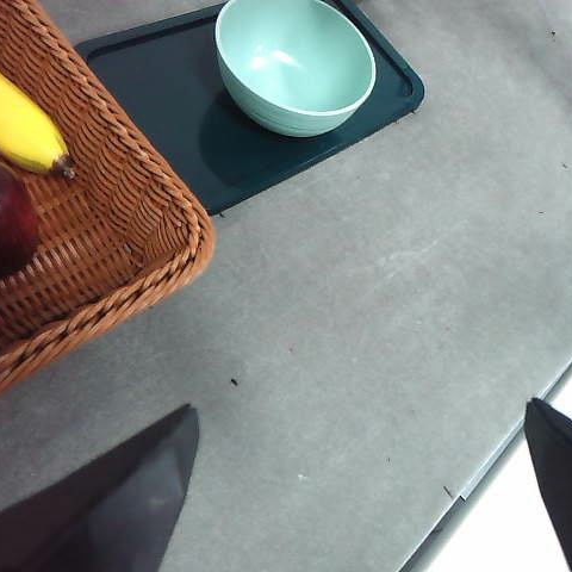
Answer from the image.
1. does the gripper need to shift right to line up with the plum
No.
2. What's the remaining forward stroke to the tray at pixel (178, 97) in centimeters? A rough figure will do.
34 centimeters.
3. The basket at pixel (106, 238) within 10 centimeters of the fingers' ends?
No.
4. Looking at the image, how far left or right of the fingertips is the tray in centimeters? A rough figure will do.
Left: 14 centimeters.
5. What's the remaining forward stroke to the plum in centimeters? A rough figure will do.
16 centimeters.
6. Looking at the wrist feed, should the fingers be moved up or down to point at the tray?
Up.
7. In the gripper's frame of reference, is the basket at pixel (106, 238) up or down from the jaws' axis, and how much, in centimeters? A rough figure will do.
Down: 2 centimeters.
